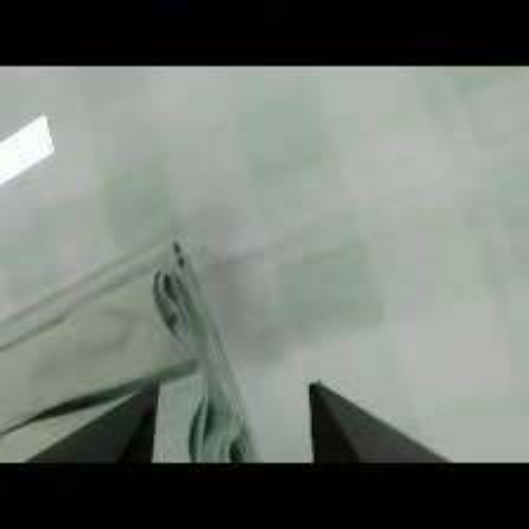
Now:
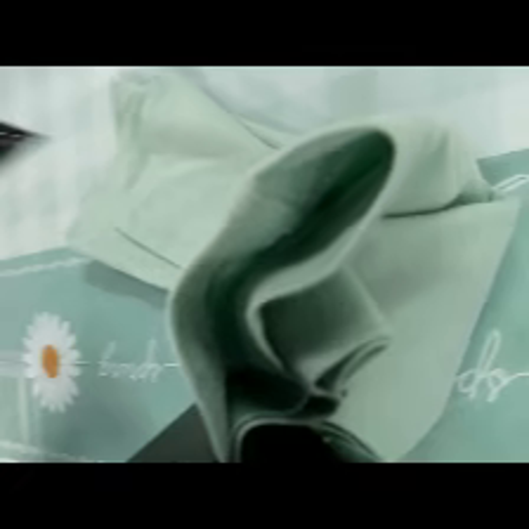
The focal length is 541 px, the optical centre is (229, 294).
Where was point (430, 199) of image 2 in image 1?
out of view
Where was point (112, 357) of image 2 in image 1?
out of view
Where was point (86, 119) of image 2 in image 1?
out of view
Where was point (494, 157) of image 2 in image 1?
out of view
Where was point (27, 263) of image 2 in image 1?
out of view
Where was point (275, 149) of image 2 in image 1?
out of view
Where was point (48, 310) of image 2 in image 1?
out of view
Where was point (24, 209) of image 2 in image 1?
out of view
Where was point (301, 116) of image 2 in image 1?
out of view
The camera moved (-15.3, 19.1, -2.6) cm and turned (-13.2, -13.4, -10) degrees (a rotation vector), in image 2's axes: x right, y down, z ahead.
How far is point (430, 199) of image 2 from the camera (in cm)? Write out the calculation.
Match in image 1: out of view, so can't triangulate
Estimated depth ≈ 33.9 cm
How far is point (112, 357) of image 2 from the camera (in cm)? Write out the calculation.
Match in image 1: out of view, so can't triangulate
Estimated depth ≈ 57.1 cm
